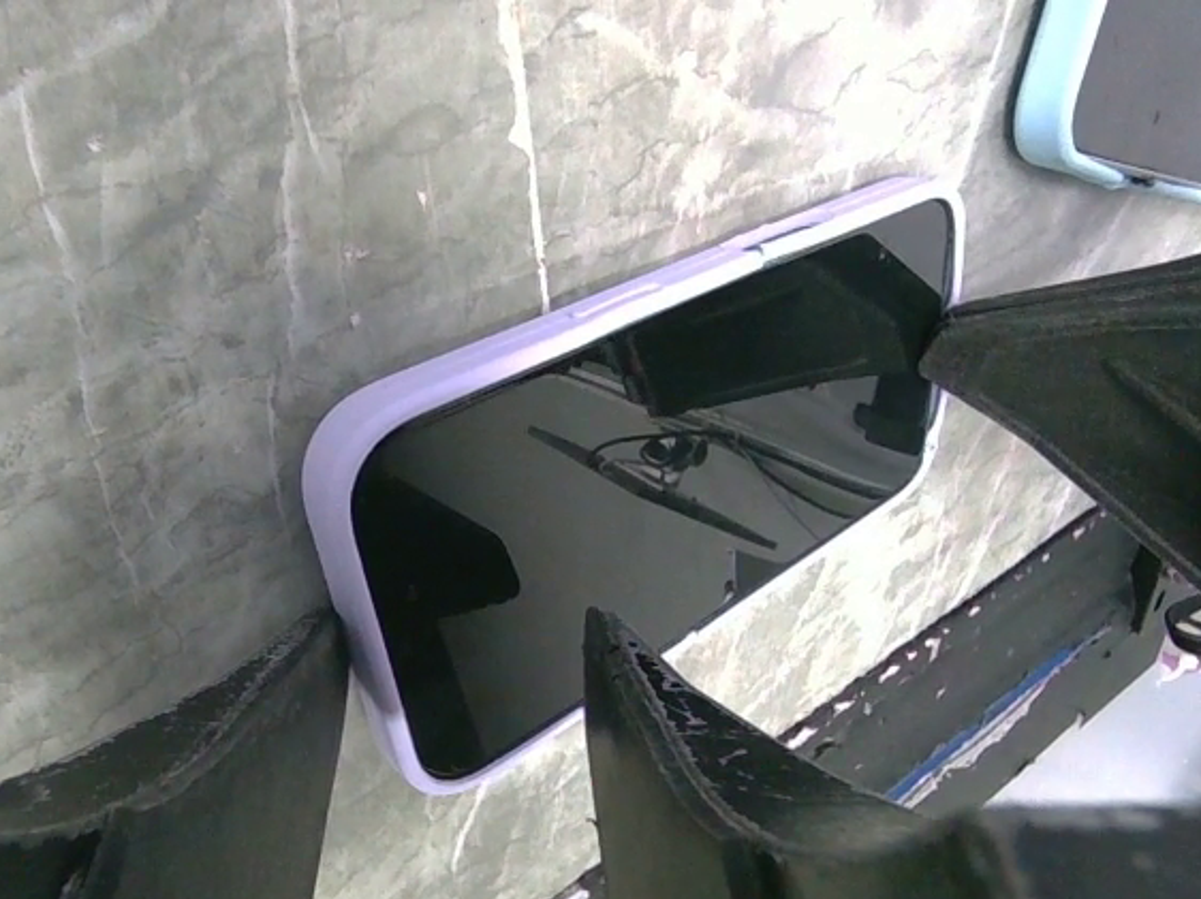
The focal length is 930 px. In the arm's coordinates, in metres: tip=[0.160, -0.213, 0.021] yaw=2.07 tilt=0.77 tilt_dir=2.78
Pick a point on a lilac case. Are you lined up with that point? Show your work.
Lilac case: at (336, 458)
Going straight down, the gripper lands at: (453, 618)
Error right in the image: about -0.019 m
Error up in the image: about 0.032 m
Image right, in the arm's axes = (cos(yaw), sin(yaw)) = (cos(2.07), sin(2.07)) = (-0.479, 0.878)
Image up, in the arm's axes = (-sin(yaw), cos(yaw)) = (-0.878, -0.479)
Move = error right * image right + error up * image up = -0.019 * (-0.479, 0.878) + 0.032 * (-0.878, -0.479) = (-0.019, -0.032) m
Goal = tip + move = (0.160, -0.213) + (-0.019, -0.032) = (0.141, -0.245) m
Length of the move = sqrt((-0.019)^2 + (-0.032)^2) = 0.037 m
Lined up (within 0.02 m)? 0.037 >= 0.02, so no
